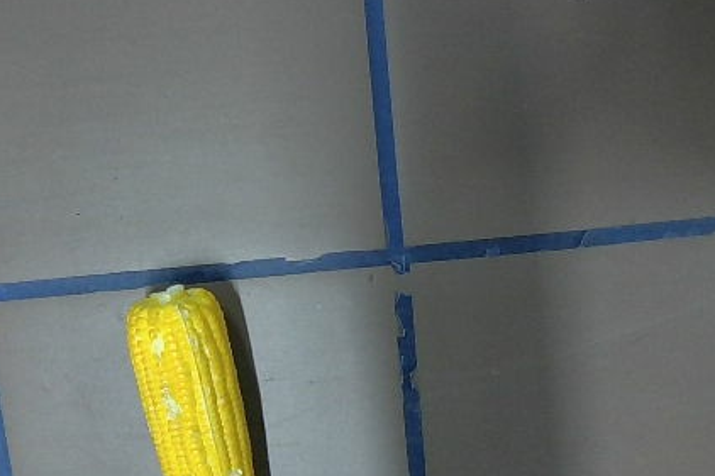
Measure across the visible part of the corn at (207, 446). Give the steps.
Actual size ≈ 4.7 cm
Edges: (158, 458), (247, 438)
Size in the image = √((247 − 158)² + (458 − 438)²) = 91 px
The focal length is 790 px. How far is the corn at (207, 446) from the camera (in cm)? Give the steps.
Distance = focal length × actual size / size in the image = 790 × 4.7 / 91 = 40.8 cm
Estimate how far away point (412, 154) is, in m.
0.432
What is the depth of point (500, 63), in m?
0.424
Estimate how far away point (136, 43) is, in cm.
42.1
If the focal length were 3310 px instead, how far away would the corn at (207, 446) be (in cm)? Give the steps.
Distance = focal length × actual size / size in the image = 3310 × 4.7 / 91 = 171.0 cm
